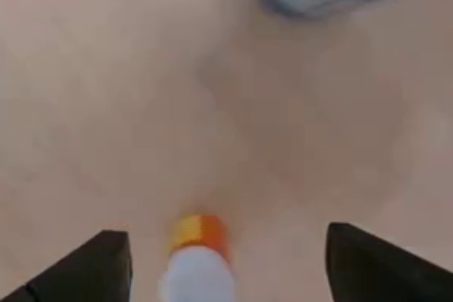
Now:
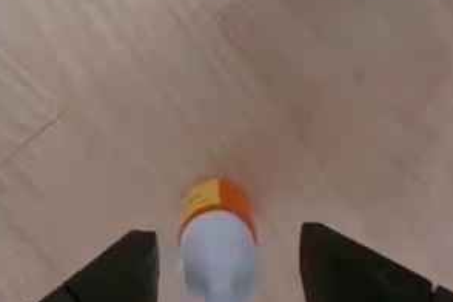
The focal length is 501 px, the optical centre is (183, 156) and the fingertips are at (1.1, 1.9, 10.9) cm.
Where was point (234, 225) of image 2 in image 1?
[213, 259]
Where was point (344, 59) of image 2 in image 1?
[309, 106]
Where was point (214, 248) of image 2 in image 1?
[195, 281]
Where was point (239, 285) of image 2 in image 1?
out of view
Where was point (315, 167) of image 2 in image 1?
[287, 202]
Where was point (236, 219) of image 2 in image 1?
[215, 254]
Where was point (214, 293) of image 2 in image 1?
out of view
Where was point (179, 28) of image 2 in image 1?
[158, 81]
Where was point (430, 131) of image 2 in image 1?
[390, 168]
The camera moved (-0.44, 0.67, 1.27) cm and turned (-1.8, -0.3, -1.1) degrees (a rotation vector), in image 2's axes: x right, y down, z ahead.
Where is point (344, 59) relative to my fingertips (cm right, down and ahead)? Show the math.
Match in image 1: (309, 106)
Lens distortion: small
With the camera's turn undone = (309, 106) rotated by (1.8, 0.3, 1.1) degrees = (313, 92)
Shift in y = 92 − 59 = 33 px
Pixels from centre = 92 − 156 = -64 px
Depth = (focal length × move down − pixels from centre × move ahead) ÷ shift = (501 × 0.67 − (-64) × 1.27) ÷ 33 = (335.67 − (-81.28)) ÷ 33 = 416.95 ÷ 33 = 12.6 cm
Right of the camera = (x − centre x) × depth ÷ focal length = (344 − 183) × 12.6 ÷ 501 = 4.0 cm
Down from the camera = (y − centre y) × depth ÷ focal length = (59 − 156) × 12.6 ÷ 501 = -2.4 cm
Offset = (right, down, depth) − fingertips = (4.0, -2.4, 12.6) − (1.1, 1.9, 10.9) = (2.9, -4.3, 1.7) cm
Between the fingers? no
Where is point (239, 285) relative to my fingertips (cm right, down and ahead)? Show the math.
Match in image 1: out of view, so can't triangulate
Depth ≈ 9.8 cm
Right of the camera = (x − centre x) × depth ÷ focal length = (239 − 183) × 9.8 ÷ 501 = 1.1 cm
Down from the camera = (y − centre y) × depth ÷ focal length = (285 − 156) × 9.8 ÷ 501 = 2.5 cm
Offset = (right, down, depth) − fingertips = (1.1, 2.5, 9.8) − (1.1, 1.9, 10.9) = (0.0, 0.6, -1.1) cm
Between the fingers? yes
